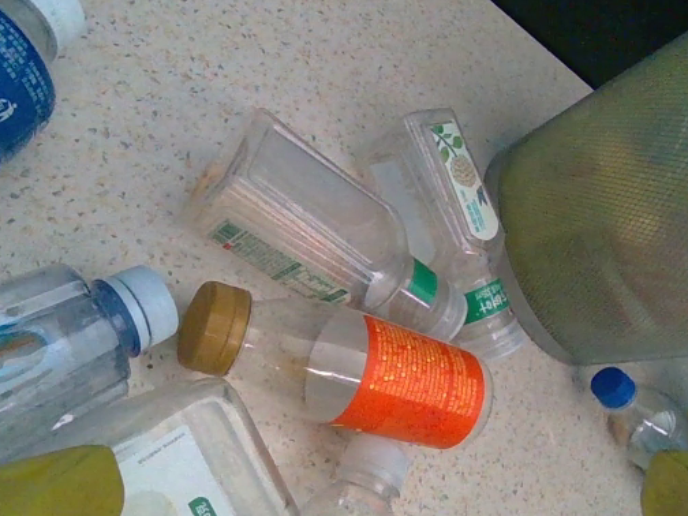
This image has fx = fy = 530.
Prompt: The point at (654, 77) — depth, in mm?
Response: 335 mm from the camera.

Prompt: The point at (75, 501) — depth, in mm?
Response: 82 mm from the camera.

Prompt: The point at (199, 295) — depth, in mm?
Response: 238 mm from the camera.

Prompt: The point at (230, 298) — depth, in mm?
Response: 227 mm from the camera.

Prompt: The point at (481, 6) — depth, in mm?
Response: 534 mm from the camera.

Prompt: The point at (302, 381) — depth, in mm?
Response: 241 mm from the camera.

